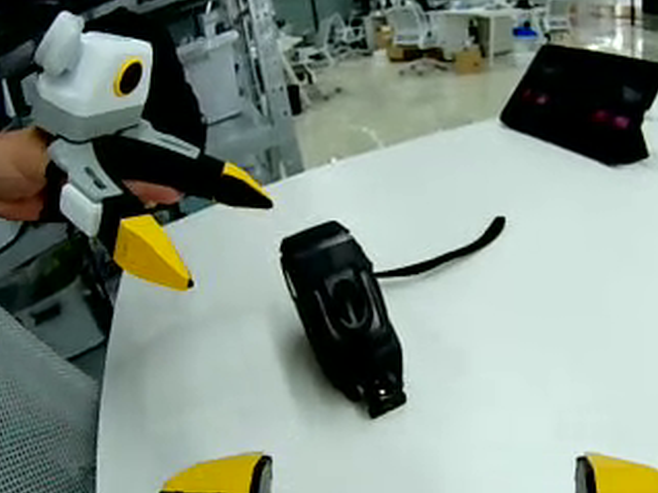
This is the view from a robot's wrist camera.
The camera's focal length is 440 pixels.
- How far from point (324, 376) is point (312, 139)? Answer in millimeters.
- About 3040 mm, straight-line.
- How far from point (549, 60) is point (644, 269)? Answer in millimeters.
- About 402 mm, straight-line.
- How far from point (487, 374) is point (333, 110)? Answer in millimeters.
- About 3721 mm, straight-line.
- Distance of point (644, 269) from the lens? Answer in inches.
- 10.6 in, roughly.
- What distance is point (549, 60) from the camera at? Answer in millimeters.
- Approximately 534 mm.
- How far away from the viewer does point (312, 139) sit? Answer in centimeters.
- It's about 317.9 cm away.
